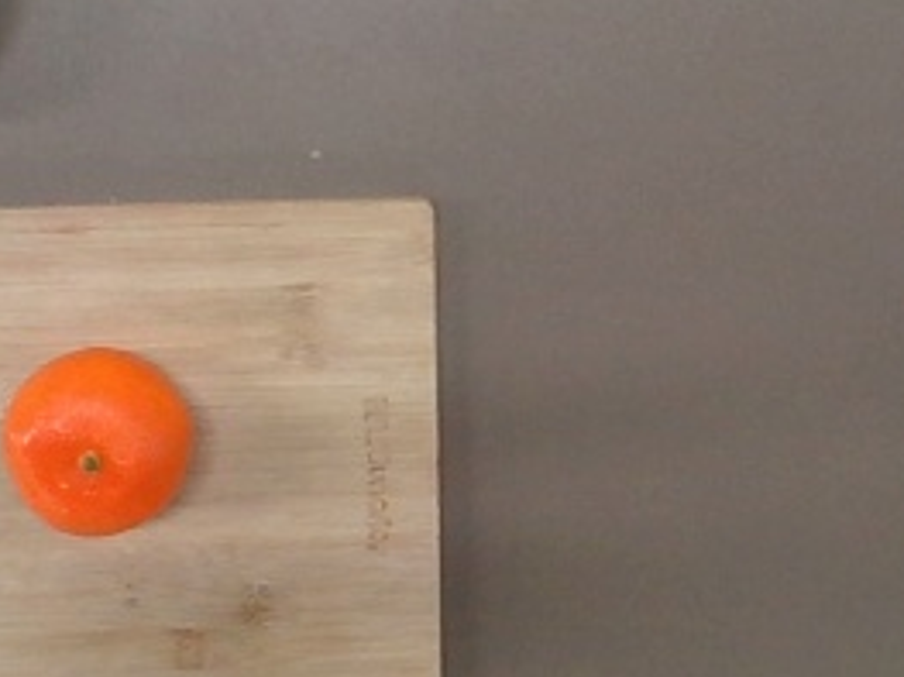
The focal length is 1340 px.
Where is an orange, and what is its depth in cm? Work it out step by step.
Location: (101, 434)
Opposite edges: (15, 482), (181, 399)
Span in pixels = sqrt((181 - 15)^2 + (482 - 399)^2) = 186 px
Real span ≈ 7.3 cm
Distance = focal length * real span / span in pixels = 1340 * 7.3 / 186 = 52.6 cm
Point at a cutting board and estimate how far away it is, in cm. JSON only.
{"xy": [269, 609], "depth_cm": 57.9}
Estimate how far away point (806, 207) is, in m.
0.57
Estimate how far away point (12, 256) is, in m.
0.56
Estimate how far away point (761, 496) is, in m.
0.59
